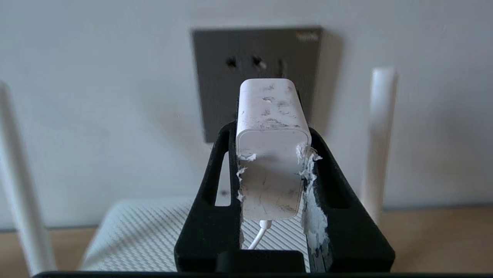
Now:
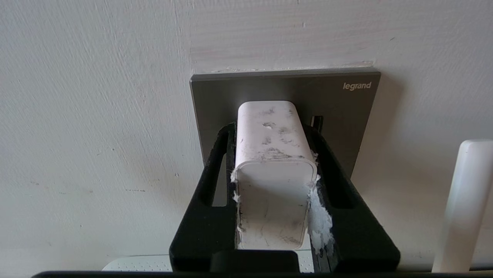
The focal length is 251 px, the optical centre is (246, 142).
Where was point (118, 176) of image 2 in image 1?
[132, 117]
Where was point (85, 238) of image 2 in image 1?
[100, 177]
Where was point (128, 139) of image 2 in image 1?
[142, 84]
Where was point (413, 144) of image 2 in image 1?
[355, 87]
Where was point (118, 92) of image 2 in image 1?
[137, 43]
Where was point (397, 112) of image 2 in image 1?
[339, 61]
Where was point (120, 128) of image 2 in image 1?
[137, 74]
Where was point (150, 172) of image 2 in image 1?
[157, 113]
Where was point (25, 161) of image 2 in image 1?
[60, 103]
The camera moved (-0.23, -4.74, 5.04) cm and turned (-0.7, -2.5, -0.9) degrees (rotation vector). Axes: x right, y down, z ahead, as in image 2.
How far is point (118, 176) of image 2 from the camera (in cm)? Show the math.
In image 1: (132, 117)
Lens distortion: small
Corrected for the turn = (132, 117) rotated by (0.7, 2.5, 0.9) degrees = (145, 113)
Disparity in y = 113 − 176 = -63 px
Pixels from centre = 113 − 142 = -29 px
Depth = (focal length × move down − pixels from centre × move ahead) ÷ disparity = (251 × (-4.74) − (-29) × 5.04) ÷ (-63) = (-1189.74 − (-146.16)) ÷ (-63) = -1043.58 ÷ (-63) = 16.6 cm
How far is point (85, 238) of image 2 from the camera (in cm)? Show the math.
In image 1: (100, 177)
Lens distortion: small
Corrected for the turn = (100, 177) rotated by (0.7, 2.5, 0.9) degrees = (114, 171)
Disparity in y = 171 − 238 = -67 px
Pixels from centre = 171 − 142 = 29 px
Depth = (focal length × move down − pixels from centre × move ahead) ÷ disparity = (251 × (-4.74) − 29 × 5.04) ÷ (-67) = (-1189.74 − 146.16) ÷ (-67) = -1335.9 ÷ (-67) = 19.9 cm
